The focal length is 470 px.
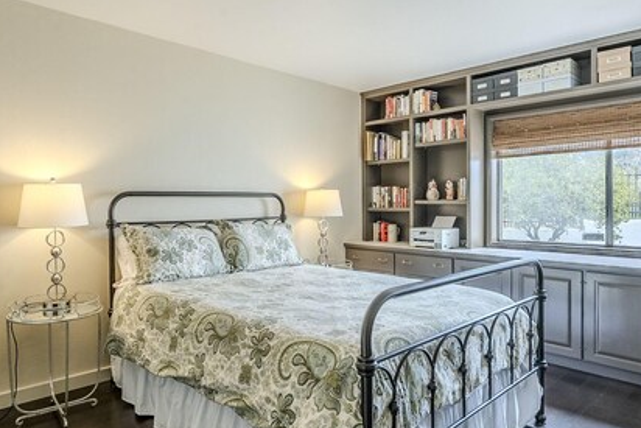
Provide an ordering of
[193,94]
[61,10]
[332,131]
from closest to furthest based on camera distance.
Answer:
[61,10] → [193,94] → [332,131]

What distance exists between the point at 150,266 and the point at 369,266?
263cm

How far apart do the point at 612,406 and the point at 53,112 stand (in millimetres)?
4123

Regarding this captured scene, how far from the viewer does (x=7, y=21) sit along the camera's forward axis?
9.09 ft

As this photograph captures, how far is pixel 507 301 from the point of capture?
2.67 m

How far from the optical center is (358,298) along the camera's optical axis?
2658 millimetres

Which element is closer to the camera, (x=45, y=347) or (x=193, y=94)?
(x=45, y=347)

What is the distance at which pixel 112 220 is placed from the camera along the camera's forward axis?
3.30 metres

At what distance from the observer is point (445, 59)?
425cm

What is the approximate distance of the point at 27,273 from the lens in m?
2.92

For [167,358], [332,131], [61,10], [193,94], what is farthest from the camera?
[332,131]

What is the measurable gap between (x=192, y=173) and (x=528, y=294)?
2.91 metres

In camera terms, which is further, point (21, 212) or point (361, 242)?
point (361, 242)

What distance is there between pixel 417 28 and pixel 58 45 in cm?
254

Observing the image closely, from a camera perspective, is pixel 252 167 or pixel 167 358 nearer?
pixel 167 358

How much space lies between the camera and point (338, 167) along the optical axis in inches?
203

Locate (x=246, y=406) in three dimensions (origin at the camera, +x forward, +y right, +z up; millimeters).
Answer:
(2018, -326, -835)

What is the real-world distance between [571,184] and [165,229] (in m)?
3.49

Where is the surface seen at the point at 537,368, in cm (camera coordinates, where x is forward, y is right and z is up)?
(281, 124, -88)

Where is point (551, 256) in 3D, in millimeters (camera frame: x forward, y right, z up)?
(4040, 1898, -343)

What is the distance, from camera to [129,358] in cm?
286

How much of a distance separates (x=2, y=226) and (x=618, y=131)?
4625mm

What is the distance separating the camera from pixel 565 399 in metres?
3.25
